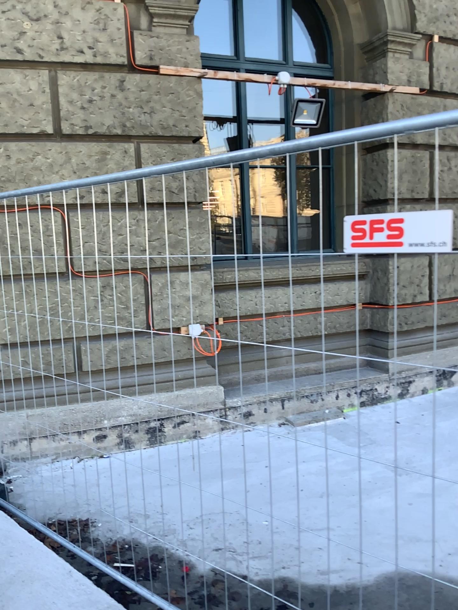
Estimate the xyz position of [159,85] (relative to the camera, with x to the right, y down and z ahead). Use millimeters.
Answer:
(-522, -1630, 3863)

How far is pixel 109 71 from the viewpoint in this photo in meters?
3.77

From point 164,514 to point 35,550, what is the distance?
88 cm

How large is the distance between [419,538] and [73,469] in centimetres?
227

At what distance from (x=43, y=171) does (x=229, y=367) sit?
226cm

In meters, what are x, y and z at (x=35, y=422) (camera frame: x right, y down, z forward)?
(-1.45, 0.93, 3.81)

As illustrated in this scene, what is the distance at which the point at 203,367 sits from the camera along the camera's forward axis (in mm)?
4258

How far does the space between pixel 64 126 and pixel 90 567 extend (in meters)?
2.94

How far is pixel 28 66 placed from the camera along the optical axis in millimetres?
3631

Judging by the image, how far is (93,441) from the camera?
3.93 m

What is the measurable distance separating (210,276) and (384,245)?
1.36 metres

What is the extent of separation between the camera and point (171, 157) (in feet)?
13.0

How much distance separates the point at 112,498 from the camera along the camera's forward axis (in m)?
3.30

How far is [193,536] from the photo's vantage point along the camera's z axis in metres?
2.92

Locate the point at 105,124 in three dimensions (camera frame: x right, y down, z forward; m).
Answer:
(-0.93, -1.32, 3.81)

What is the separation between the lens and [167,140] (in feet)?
12.9

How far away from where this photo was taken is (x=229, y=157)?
1591 mm
